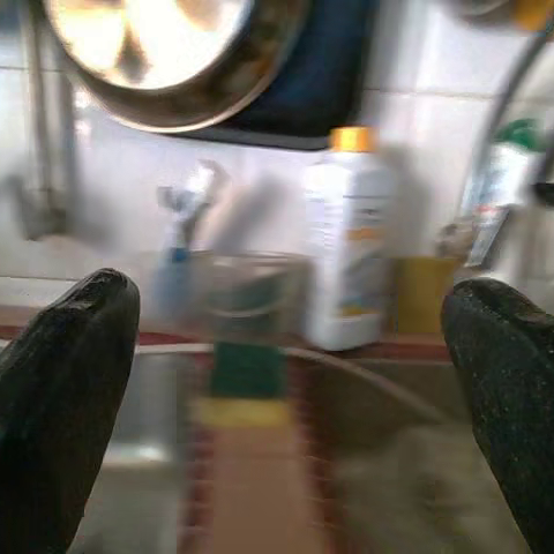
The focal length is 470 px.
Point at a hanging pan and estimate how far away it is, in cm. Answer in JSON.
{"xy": [171, 52], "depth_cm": 42.5}
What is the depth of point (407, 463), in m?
0.43
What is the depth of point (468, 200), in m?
0.52
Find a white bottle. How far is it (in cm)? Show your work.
Location: (349, 242)
Edge pixels: (349, 349), (351, 126)
Size in pixels = √((351 − 349)² + (349 − 126)²) = 223 px
Actual size ≈ 22.3 cm
Distance from the camera = focal length × actual size / size in pixels = 470 × 22.3 / 223 = 47.0 cm
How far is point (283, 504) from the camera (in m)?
0.26
